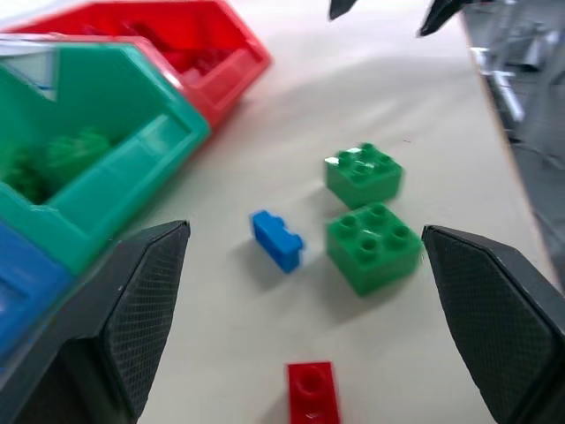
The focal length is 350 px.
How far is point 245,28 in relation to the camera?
0.31 meters

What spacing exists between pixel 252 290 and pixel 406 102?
0.674 ft

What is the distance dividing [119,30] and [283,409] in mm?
333

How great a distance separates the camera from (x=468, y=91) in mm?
281

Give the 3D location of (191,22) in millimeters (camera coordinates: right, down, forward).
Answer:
(-83, -174, 314)

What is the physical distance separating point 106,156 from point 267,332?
0.395 ft

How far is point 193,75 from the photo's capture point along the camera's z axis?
0.871 ft

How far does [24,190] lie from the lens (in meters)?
0.20

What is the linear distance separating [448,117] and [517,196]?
0.303 feet

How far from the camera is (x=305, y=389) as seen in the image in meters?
0.12

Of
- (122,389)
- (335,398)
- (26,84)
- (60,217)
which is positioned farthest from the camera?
(26,84)

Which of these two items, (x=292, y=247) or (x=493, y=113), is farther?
(x=493, y=113)

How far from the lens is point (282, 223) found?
0.18 meters

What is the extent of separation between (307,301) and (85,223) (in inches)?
4.14

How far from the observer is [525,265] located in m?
0.07

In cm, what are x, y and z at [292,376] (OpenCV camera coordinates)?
(0.3, 5.5, 11.6)

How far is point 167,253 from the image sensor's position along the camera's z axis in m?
0.08

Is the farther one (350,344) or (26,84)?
(26,84)

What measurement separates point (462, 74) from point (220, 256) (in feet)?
0.89

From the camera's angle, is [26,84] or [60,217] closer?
[60,217]

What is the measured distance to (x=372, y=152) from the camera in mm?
201

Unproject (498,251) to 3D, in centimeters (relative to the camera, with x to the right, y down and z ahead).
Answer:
(4.8, 0.8, 7.6)

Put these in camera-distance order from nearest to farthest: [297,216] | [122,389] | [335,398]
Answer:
[122,389] < [335,398] < [297,216]
